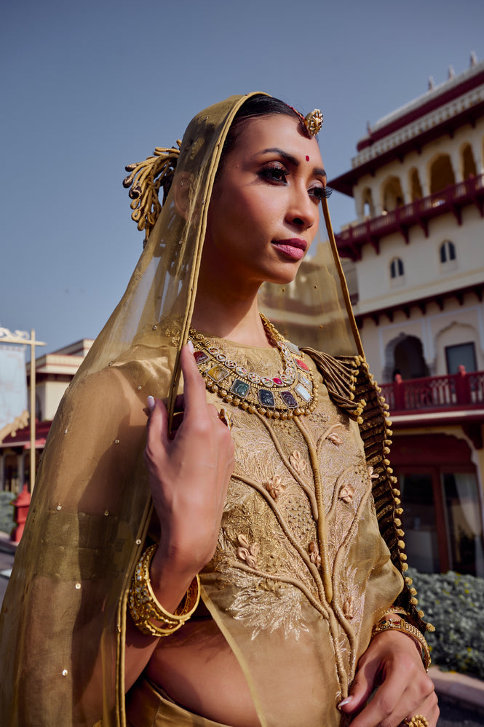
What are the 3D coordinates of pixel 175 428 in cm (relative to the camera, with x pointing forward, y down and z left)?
(113, 15, 15)

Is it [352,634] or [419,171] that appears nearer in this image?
[352,634]

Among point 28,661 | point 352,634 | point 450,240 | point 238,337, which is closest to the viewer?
point 28,661

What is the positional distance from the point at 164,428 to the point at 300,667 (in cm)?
59

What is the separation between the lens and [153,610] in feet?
3.08

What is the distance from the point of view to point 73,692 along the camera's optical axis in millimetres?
949

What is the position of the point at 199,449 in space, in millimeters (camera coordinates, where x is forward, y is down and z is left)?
(951, 163, 80)

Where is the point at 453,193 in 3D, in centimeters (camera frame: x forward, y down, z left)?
(1179, -399, -496)

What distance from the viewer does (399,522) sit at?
1.53 meters

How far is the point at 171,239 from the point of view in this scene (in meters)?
1.33

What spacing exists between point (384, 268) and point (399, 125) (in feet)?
13.1

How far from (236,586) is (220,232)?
2.83ft

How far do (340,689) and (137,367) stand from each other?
0.87m

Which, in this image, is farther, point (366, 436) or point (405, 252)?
point (405, 252)

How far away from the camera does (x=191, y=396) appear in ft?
3.24

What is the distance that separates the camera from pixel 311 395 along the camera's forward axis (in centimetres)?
146

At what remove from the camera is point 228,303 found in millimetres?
1463

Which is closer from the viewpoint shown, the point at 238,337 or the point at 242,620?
the point at 242,620

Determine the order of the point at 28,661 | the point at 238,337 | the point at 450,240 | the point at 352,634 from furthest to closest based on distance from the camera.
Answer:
the point at 450,240 > the point at 238,337 > the point at 352,634 > the point at 28,661

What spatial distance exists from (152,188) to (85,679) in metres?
1.25

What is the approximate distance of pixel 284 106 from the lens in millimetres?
1425

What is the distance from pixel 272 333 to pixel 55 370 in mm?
24418

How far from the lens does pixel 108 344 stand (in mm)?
1267
